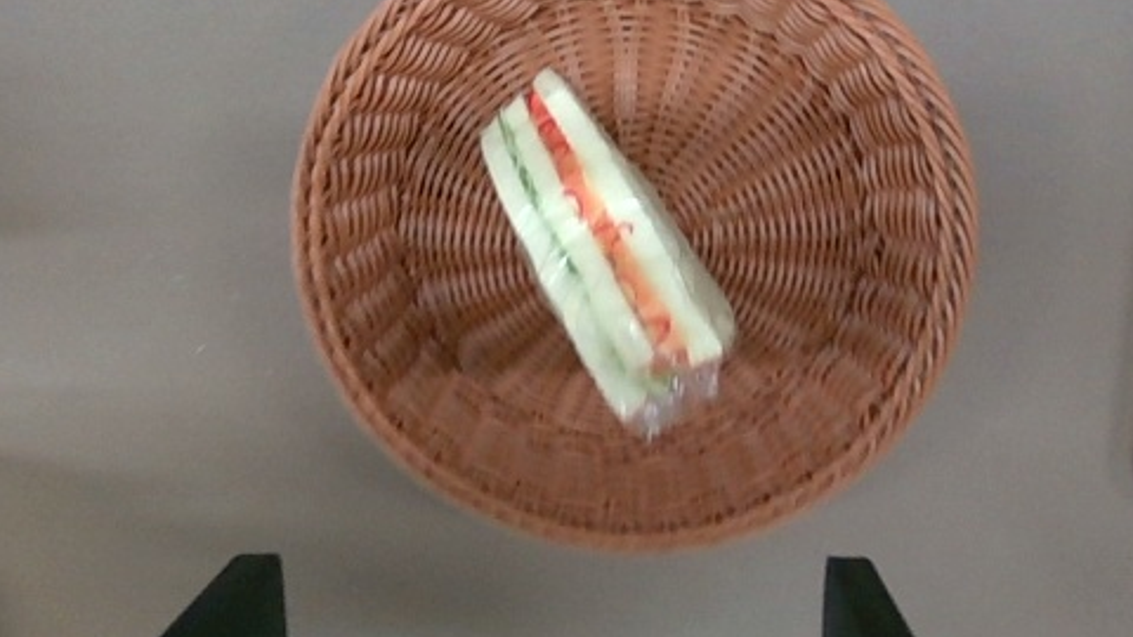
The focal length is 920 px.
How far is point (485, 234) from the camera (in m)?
0.43
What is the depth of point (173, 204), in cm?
44.6
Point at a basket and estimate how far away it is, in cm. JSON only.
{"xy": [747, 69], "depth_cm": 40.4}
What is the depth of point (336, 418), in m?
0.48
